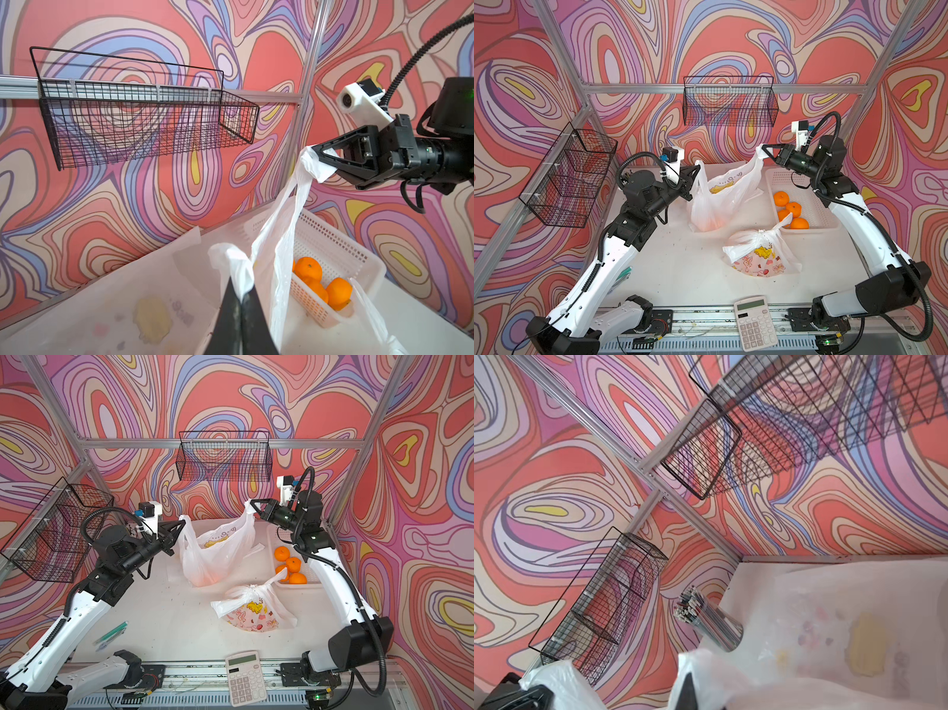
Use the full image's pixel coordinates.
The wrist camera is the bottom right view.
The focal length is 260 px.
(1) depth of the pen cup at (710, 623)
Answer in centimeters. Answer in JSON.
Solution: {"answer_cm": 67.3}
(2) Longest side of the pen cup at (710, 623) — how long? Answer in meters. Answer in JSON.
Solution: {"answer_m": 0.200}
